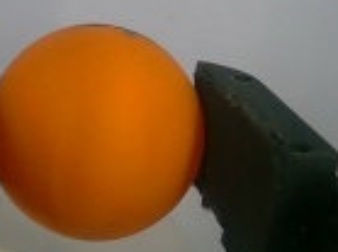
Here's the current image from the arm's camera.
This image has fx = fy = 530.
The camera is separated from the ball located at (93,132) by 0.08m.
Comparing pixel (295,202) and pixel (81,18), the more distant object is pixel (81,18).
In camera coordinates, pixel (183,10) has a depth of 0.31m.
From the lens, pixel (190,59) is about 0.31m away.
